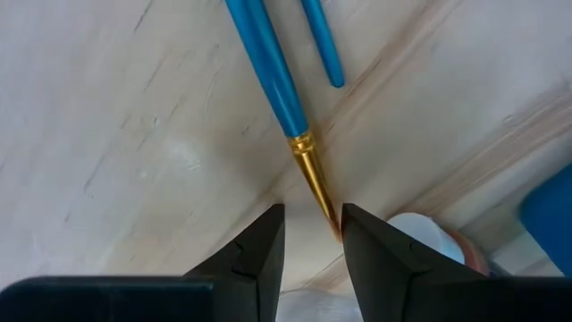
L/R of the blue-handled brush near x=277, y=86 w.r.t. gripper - Left.
